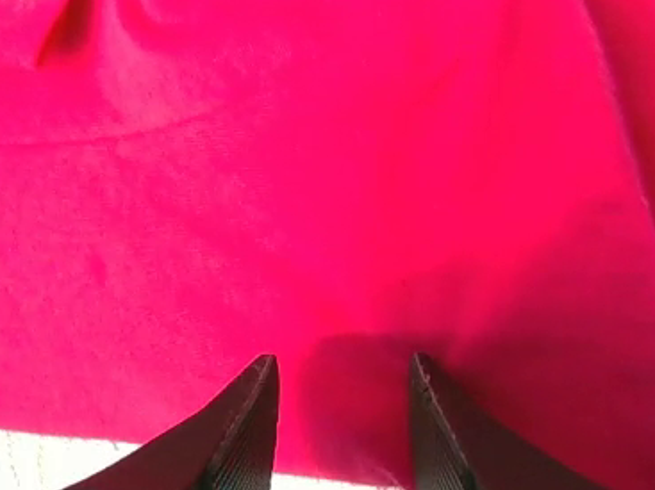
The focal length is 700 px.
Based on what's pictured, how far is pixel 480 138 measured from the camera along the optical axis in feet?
0.46

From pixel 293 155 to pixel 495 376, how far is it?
0.07 m

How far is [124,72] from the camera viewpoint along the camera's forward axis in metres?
0.19

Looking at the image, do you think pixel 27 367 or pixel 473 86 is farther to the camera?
pixel 27 367

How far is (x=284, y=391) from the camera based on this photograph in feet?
0.59

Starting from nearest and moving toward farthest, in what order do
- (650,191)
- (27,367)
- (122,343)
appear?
(650,191)
(122,343)
(27,367)

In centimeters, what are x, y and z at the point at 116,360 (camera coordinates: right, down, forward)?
(-6.4, 3.6, 21.4)

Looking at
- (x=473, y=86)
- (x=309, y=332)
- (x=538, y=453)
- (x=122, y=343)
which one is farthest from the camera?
(x=122, y=343)

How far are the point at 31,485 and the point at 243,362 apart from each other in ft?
0.47

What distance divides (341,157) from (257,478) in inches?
2.90

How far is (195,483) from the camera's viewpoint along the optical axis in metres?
0.08

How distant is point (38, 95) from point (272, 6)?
0.311 feet

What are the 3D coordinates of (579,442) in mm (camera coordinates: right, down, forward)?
(51, 40, 138)

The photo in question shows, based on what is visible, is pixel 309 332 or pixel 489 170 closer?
pixel 489 170

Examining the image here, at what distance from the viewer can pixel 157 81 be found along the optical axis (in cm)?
17.8

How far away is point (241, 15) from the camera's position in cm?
16.1

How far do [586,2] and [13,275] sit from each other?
0.665ft

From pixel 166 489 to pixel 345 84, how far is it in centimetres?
9.9

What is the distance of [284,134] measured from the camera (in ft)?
0.54

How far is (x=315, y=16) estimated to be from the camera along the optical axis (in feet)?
0.50

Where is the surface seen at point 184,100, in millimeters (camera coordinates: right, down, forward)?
(-35, -35, 175)

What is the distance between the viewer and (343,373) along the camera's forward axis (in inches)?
6.66

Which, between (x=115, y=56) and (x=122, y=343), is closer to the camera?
(x=115, y=56)
